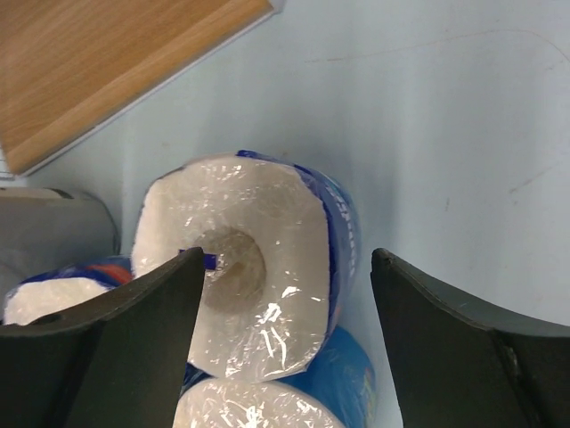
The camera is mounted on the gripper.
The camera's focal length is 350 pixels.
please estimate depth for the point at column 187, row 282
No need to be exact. 5 inches.
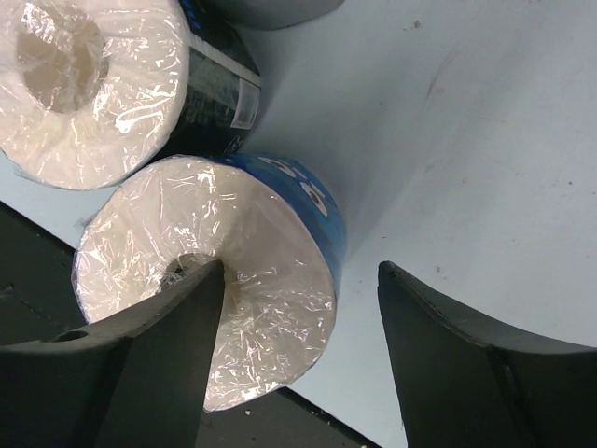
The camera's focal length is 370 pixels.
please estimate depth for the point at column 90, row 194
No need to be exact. 10 inches.
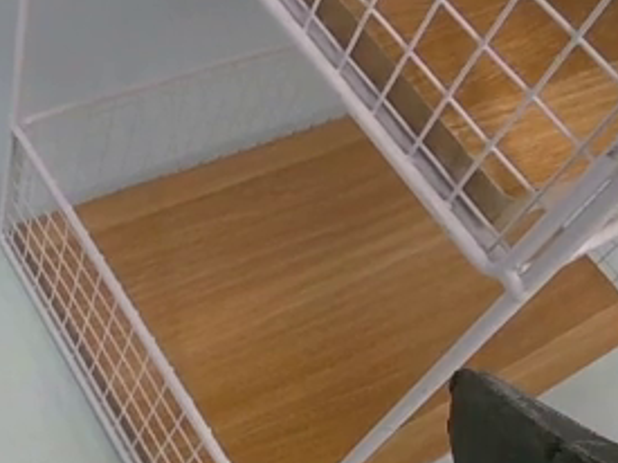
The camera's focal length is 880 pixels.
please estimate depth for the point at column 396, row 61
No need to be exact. 7 inches.
